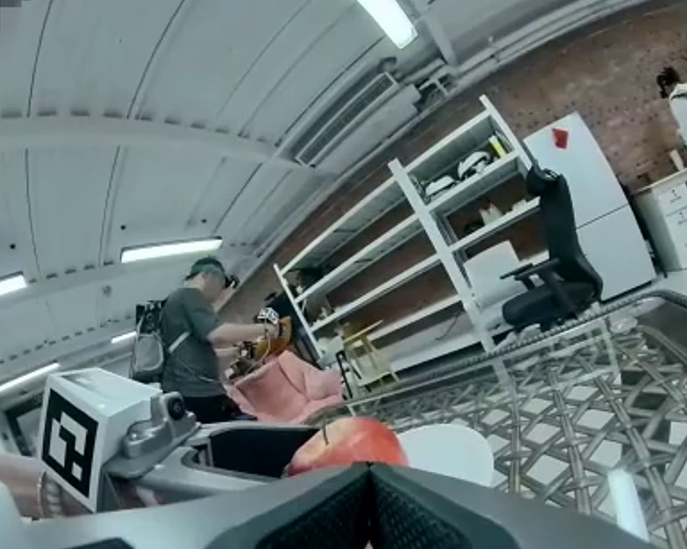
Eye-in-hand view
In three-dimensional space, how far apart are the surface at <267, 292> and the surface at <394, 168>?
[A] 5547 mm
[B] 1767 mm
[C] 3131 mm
[C] 3131 mm

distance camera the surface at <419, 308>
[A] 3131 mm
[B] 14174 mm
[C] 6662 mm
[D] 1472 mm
[A] 3131 mm

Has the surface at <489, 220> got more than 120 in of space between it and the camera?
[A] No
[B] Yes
[A] No

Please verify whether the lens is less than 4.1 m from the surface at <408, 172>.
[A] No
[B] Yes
[B] Yes

